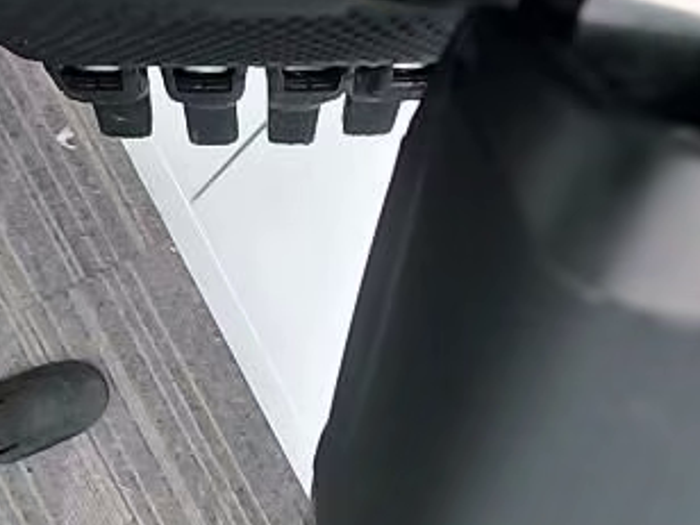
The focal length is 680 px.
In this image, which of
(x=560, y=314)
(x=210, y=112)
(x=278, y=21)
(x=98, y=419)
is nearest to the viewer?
(x=560, y=314)

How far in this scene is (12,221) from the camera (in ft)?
1.915

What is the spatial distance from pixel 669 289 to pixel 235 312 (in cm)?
55.8

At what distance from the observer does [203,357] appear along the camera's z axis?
0.652 m

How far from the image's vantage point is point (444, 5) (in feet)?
0.206

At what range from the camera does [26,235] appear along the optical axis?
23.16 inches

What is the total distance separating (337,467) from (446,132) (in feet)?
0.114

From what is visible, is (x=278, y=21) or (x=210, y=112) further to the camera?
(x=210, y=112)

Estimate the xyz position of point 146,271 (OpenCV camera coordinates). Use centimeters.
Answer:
(-19.6, 0.9, 63.6)

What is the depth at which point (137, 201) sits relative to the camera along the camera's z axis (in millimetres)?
639

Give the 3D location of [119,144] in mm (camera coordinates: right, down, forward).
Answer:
(-223, -115, 636)

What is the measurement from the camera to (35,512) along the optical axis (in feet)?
1.857

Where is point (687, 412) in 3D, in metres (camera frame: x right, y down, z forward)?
(0.022, 0.010, 0.051)

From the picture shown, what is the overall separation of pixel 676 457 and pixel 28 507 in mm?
628

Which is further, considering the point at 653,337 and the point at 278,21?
the point at 278,21

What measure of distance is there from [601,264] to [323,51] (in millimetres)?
42

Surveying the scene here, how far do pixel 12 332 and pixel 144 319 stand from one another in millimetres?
120

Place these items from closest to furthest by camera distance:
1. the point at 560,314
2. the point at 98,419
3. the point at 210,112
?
the point at 560,314
the point at 210,112
the point at 98,419

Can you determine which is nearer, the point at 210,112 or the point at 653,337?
the point at 653,337

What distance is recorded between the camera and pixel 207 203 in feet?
1.713

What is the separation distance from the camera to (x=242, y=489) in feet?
2.143

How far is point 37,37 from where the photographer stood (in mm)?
71

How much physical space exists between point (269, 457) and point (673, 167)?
665 millimetres
